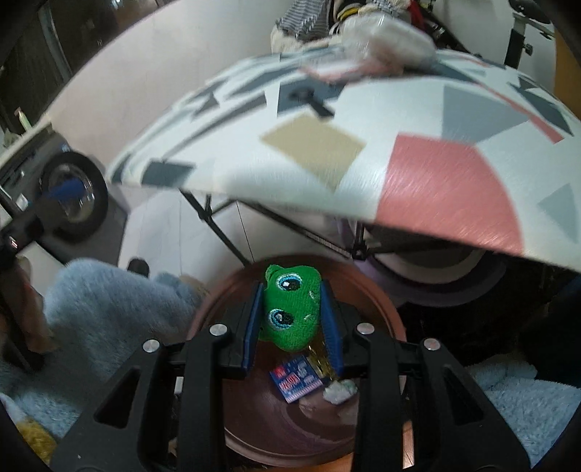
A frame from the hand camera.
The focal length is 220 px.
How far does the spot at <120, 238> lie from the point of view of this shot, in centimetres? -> I'd estimate 107.7 centimetres.
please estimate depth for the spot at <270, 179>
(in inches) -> Its depth is about 5.4 inches.
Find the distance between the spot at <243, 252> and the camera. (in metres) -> The spot at <243, 252> sits about 0.756 metres away.
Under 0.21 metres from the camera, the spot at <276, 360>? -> no
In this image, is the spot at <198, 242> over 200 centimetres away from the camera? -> no
